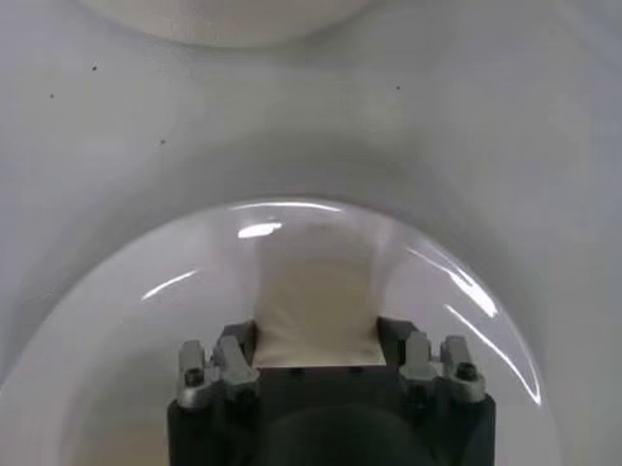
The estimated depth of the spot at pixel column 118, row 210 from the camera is 25 centimeters.
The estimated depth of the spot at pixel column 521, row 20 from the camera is 29 centimeters.
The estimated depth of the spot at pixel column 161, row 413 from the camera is 24 centimeters.
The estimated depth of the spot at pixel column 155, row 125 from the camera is 26 centimeters.
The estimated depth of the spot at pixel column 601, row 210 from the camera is 29 centimeters.
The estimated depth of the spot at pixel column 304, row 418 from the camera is 14 centimeters.
